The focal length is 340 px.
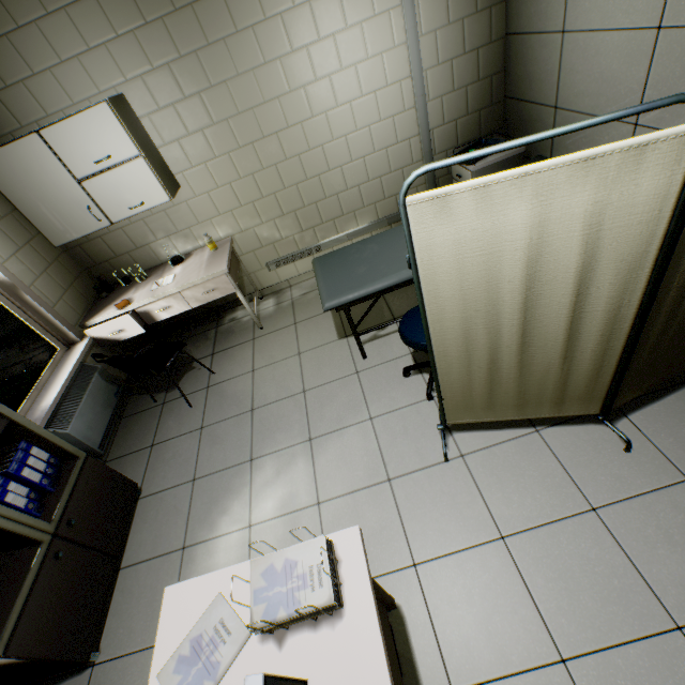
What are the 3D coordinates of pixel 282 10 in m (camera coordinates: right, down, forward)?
(-0.49, -2.67, 2.75)

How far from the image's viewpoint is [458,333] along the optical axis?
64.9 inches

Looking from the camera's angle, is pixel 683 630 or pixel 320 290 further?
pixel 320 290

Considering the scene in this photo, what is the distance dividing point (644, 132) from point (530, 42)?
1380mm

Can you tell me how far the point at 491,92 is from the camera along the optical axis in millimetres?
3389

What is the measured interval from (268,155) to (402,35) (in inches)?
61.5

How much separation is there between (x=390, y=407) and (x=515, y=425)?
868 mm

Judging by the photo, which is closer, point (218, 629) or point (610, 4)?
point (218, 629)

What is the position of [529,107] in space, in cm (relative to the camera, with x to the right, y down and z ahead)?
(171, -215, 314)

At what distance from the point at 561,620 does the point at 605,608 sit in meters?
0.20

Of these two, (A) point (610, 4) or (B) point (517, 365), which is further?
(A) point (610, 4)

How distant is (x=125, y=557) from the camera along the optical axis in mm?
2457

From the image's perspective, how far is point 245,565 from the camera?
1314 mm

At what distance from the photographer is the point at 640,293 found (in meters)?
1.41

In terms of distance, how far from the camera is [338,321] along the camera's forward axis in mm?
3578

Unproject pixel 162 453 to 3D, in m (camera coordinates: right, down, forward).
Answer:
(-1.60, 0.99, 3.05)

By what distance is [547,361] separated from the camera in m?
1.73

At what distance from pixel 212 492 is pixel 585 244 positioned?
2765 millimetres

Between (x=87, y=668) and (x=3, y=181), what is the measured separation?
3.56m

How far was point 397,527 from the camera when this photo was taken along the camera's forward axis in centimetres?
205

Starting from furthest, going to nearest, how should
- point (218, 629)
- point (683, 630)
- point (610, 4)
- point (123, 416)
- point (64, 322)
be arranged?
point (123, 416) > point (64, 322) > point (610, 4) > point (683, 630) > point (218, 629)

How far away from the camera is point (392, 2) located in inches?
112

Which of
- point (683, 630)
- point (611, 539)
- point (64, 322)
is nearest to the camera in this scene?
point (683, 630)
